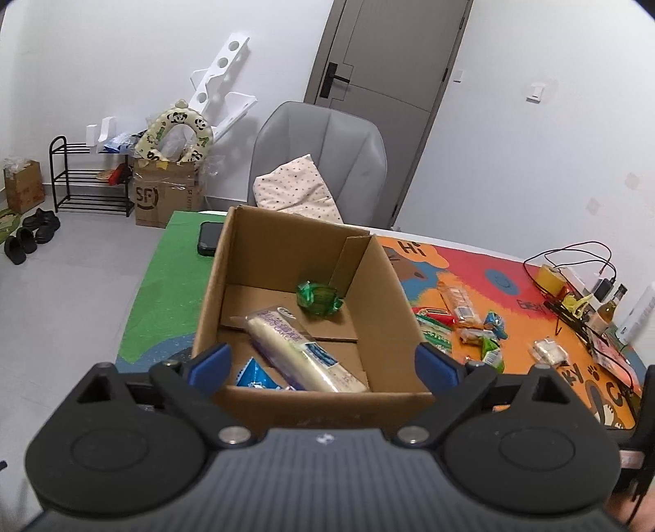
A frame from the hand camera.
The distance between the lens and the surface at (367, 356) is 0.29 m.
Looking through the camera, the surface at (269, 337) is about 0.25 m away.
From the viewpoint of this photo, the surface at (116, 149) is 1.31 m away.
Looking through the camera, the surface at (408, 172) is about 2.00 m away.
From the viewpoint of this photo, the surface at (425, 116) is 1.76 m away.
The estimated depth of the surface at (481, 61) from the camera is 1.28 m.
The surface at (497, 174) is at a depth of 1.24 m.
